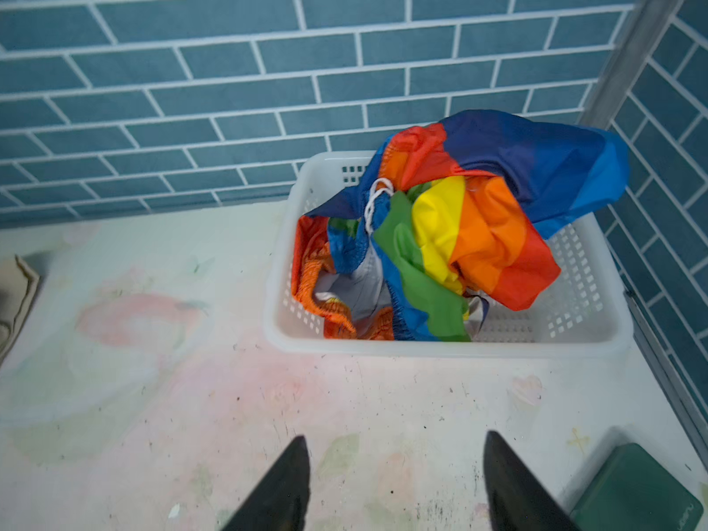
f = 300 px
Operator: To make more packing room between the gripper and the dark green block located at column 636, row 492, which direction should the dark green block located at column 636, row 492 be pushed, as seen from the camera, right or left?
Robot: Right.
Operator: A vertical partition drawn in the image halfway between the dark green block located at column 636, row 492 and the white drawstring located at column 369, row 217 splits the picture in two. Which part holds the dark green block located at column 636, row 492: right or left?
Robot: Right.
